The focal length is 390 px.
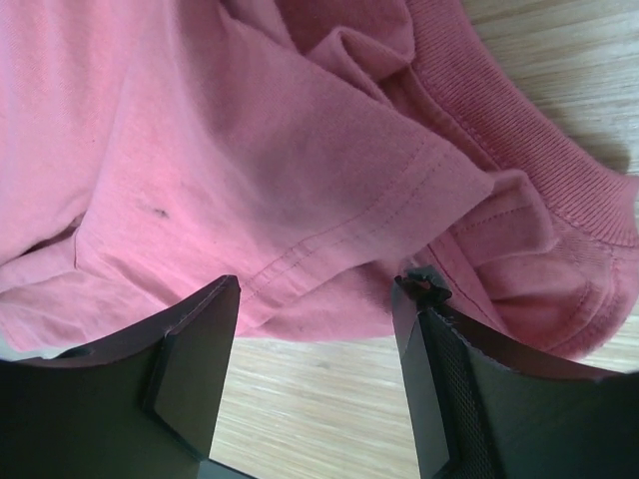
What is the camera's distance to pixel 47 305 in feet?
1.212

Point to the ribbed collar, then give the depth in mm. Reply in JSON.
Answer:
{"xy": [519, 129], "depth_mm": 109}

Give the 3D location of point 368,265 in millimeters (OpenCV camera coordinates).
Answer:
(18, 10, 151)

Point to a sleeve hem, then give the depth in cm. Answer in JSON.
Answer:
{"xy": [349, 235], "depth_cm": 13.2}

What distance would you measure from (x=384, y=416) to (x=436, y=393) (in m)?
0.161

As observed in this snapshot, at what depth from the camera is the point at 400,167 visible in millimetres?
111

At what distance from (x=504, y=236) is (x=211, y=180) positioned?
4.07 inches

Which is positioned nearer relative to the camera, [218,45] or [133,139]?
[218,45]

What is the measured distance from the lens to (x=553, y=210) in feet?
0.369

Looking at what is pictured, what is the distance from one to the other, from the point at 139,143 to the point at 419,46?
0.368ft

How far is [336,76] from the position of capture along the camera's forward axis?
0.109 metres

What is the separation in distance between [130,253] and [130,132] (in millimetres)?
75

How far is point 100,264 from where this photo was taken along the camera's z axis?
214 millimetres

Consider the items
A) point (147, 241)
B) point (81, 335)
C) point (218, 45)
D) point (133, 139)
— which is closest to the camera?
point (218, 45)

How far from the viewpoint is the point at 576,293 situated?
0.409 feet

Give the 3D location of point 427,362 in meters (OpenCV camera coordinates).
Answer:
(0.028, 0.033, 0.103)

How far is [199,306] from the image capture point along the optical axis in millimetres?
109

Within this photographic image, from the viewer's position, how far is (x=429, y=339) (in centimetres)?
10.3

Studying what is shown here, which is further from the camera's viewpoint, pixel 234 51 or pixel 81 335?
pixel 81 335
